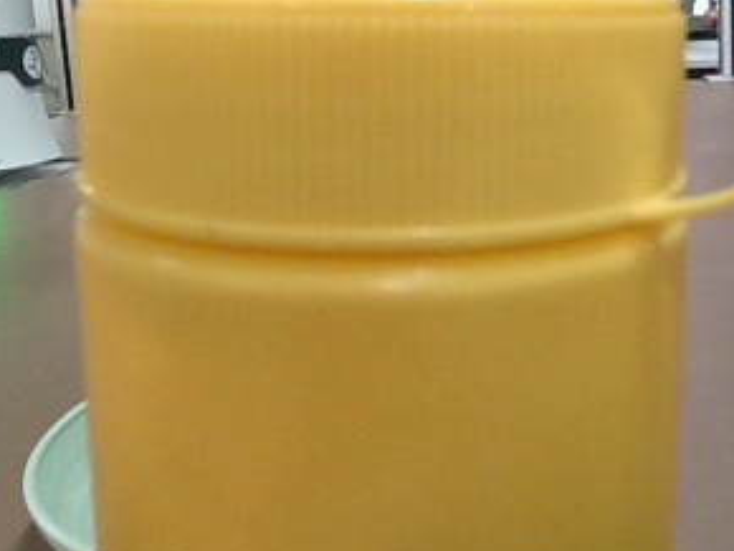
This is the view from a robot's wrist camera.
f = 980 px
From where this photo was taken, how far away is pixel [105, 516]? (Unit: m) 0.100 m
Which one is closer to the lens, pixel [692, 142] or pixel [492, 532], in this image? pixel [492, 532]
Pixel [535, 476] — depth? (Unit: m) 0.084 m
What's the 3D distance pixel [692, 142] to pixel [535, 476]? (Unit: m) 0.995 m
Can you tell how far pixel [651, 377] is from the camera? (Unit: m) 0.092 m
Give me the direct distance from pixel [669, 387] to pixel [492, 532]. (Unit: m) 0.026 m
